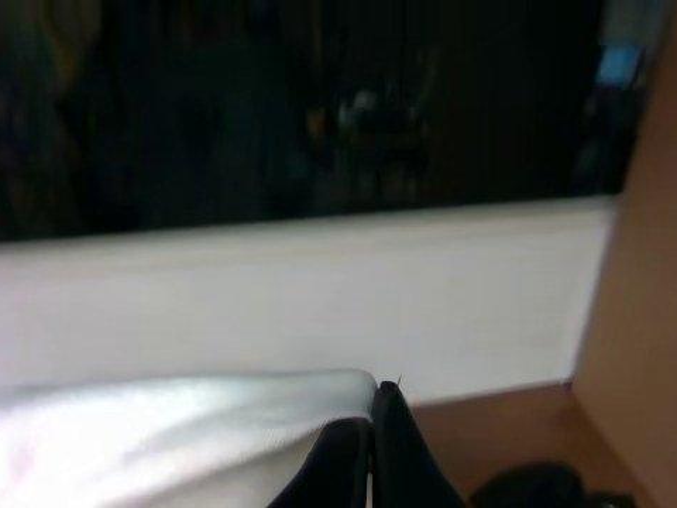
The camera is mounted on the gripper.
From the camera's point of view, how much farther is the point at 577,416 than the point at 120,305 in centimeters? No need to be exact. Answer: 14 cm.
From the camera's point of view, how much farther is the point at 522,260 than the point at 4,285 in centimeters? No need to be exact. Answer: 10 cm.
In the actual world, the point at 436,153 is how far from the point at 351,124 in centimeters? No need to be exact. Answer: 14 cm.
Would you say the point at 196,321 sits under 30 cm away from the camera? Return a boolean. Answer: False
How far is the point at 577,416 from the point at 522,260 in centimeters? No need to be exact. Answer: 34 cm.
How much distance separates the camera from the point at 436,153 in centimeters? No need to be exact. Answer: 70 cm.
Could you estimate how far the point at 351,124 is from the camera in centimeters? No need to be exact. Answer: 66 cm.
